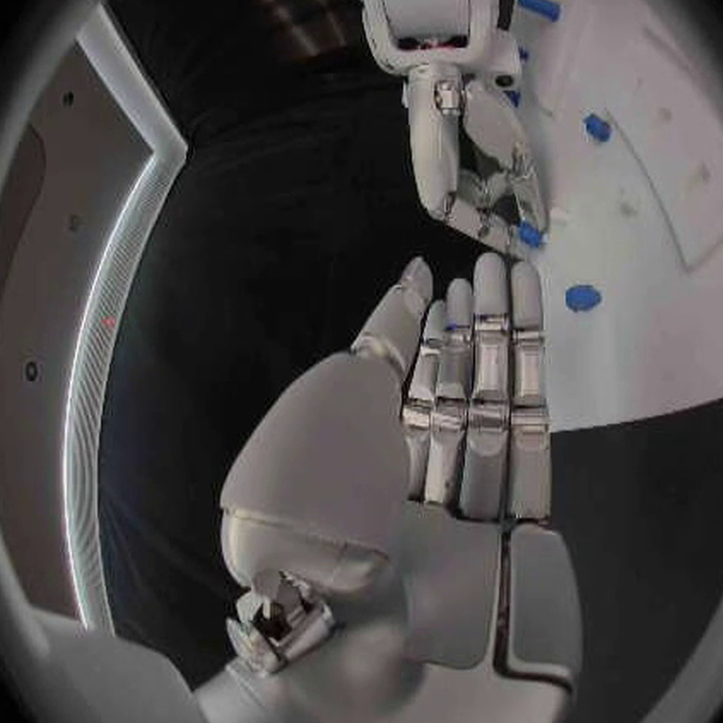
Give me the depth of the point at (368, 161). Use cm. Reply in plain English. In this image, the depth of the point at (368, 161) is roughly 76.7 cm.
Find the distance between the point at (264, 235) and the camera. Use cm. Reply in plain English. The distance between the lens and the point at (264, 235) is 78.9 cm.
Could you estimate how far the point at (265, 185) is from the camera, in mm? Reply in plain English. The depth of the point at (265, 185) is 868 mm.
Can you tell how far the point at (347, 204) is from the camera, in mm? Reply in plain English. From the viewpoint of this photo, the point at (347, 204) is 726 mm away.
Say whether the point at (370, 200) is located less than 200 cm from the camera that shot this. Yes.
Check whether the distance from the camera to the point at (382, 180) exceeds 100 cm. No.
